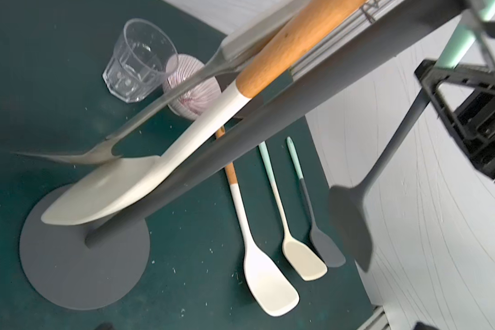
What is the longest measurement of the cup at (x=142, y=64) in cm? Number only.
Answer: 11
